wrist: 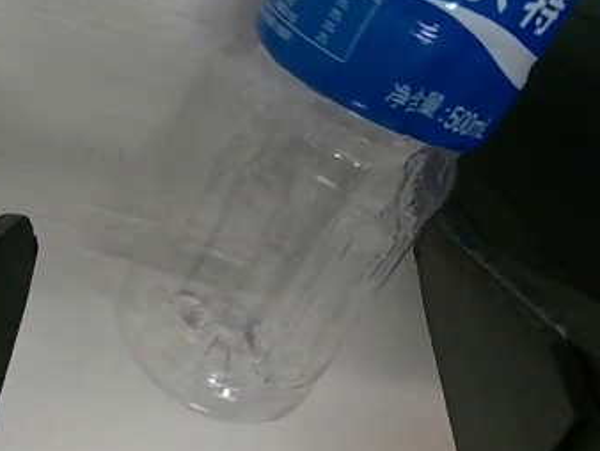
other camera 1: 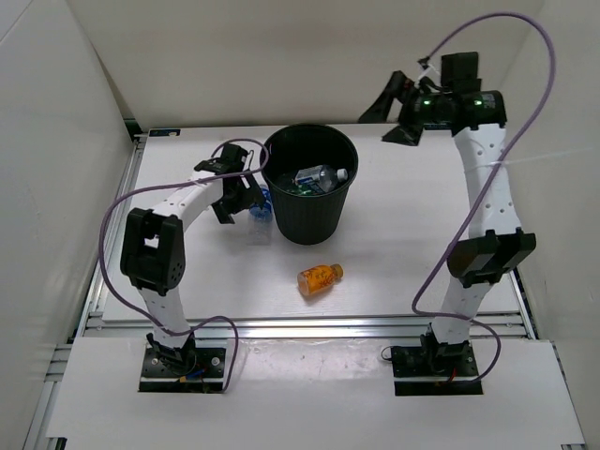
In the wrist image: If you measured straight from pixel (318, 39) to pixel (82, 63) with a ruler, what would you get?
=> Approximately 7.5 cm.
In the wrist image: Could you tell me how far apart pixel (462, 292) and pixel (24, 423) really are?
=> Approximately 20.0 cm.
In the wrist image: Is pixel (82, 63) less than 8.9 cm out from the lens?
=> No.
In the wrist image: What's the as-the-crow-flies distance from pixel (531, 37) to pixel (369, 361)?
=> Approximately 17.0 cm.
